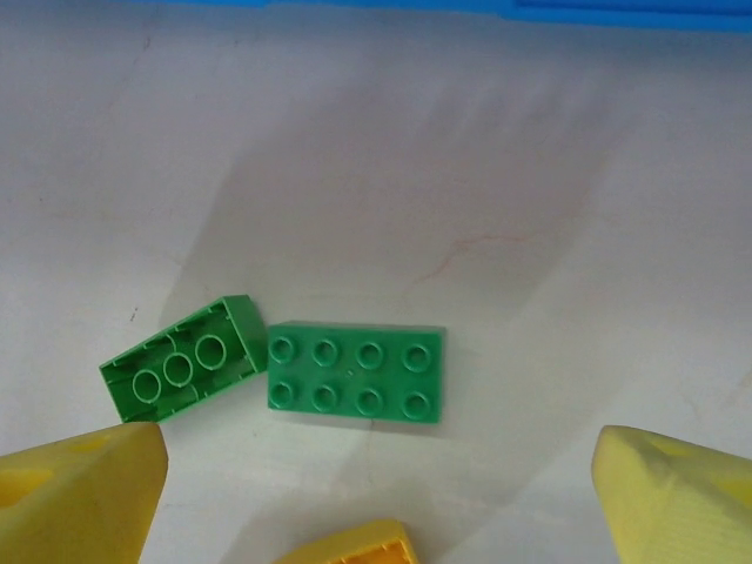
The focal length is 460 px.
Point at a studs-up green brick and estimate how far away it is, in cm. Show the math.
Pixel: (355, 371)
Edge pixels: (267, 369), (442, 377)
Span in pixels = √((442 - 267)² + (377 - 369)²) = 175 px
Real span ≈ 6.3 cm
Depth = focal length · real span / span in pixels = 460 · 6.3 / 175 = 16.6 cm
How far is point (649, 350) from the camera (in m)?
0.157
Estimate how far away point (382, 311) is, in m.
0.178
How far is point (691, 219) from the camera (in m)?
0.153
